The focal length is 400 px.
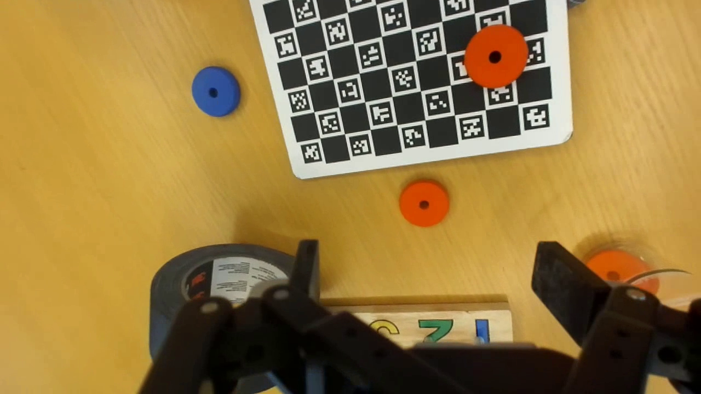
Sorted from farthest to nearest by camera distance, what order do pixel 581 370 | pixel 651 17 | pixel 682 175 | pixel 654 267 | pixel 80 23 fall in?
pixel 80 23 > pixel 654 267 > pixel 682 175 > pixel 651 17 > pixel 581 370

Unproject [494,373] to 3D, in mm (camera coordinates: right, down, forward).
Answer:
(31, 38, 87)

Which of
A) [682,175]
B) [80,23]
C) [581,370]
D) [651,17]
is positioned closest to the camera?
[581,370]

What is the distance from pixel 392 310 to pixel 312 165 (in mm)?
140

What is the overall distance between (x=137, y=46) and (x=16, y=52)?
0.12 m

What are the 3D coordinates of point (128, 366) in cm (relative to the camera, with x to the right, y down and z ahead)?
(-25.0, 18.7, 44.9)

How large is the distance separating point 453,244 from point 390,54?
153mm

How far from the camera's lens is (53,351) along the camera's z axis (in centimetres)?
46.9

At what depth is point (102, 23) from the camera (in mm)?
325

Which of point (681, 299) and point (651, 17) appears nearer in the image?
point (651, 17)

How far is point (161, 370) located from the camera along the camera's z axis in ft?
0.28

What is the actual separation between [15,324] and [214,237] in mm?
305

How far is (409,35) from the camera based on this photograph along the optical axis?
0.27 m

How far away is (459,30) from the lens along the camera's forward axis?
0.843 feet

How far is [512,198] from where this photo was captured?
29.9 centimetres

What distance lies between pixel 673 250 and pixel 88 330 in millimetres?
555

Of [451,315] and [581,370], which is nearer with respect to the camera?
[581,370]

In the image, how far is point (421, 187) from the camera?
0.30 meters

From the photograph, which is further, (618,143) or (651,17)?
(618,143)

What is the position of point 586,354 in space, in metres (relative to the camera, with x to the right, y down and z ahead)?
(0.049, 0.032, 0.084)

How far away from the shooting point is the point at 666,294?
0.30 meters

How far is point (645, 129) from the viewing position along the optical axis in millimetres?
266

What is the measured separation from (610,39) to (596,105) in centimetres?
4.1
